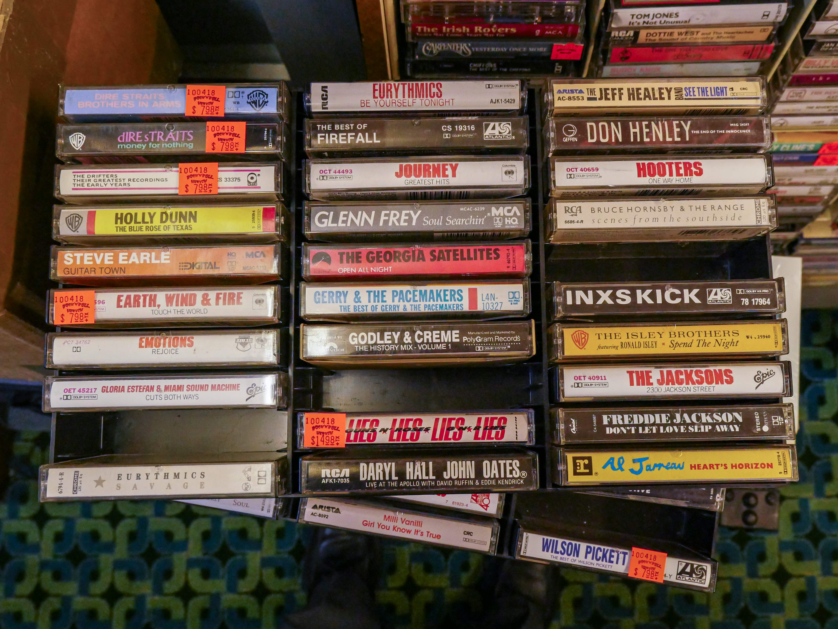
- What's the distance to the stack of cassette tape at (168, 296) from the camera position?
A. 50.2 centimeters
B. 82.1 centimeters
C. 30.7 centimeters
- C. 30.7 centimeters
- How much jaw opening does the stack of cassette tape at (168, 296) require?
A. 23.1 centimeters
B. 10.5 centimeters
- B. 10.5 centimeters
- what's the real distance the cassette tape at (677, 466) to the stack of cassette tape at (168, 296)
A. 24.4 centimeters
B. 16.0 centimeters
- A. 24.4 centimeters
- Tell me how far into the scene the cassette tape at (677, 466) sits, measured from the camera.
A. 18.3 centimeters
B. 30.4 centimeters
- B. 30.4 centimeters
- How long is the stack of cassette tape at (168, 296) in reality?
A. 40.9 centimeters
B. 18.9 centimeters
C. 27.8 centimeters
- B. 18.9 centimeters
